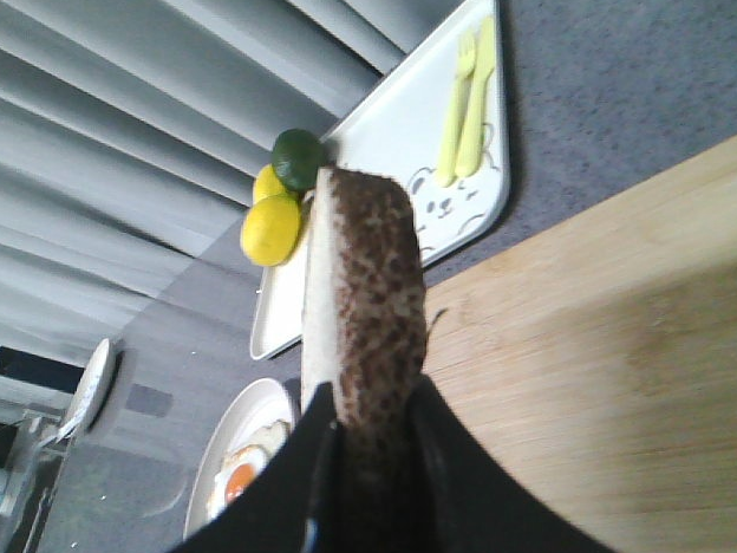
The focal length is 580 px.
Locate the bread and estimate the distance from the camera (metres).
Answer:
(362, 313), 0.100 metres

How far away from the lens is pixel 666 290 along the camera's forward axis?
255mm

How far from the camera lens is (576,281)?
0.299m

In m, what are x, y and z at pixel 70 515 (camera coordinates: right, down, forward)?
(-0.536, 0.429, 1.065)

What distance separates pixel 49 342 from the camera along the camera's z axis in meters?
1.463

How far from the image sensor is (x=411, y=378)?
0.331 ft

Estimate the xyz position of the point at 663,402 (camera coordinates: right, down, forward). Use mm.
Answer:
(119, 50, 237)

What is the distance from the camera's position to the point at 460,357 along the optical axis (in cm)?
35.0

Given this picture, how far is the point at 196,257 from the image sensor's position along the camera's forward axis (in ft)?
3.518

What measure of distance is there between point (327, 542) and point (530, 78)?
1.383 feet

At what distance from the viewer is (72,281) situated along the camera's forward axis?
119.0 cm

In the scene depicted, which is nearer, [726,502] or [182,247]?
[726,502]

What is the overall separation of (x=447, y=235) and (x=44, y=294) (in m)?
1.109

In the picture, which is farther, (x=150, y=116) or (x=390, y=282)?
(x=150, y=116)

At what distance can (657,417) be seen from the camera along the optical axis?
0.237 meters

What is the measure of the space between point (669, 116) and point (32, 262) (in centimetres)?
116.5

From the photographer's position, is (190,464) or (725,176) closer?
(725,176)

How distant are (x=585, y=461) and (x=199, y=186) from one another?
788mm
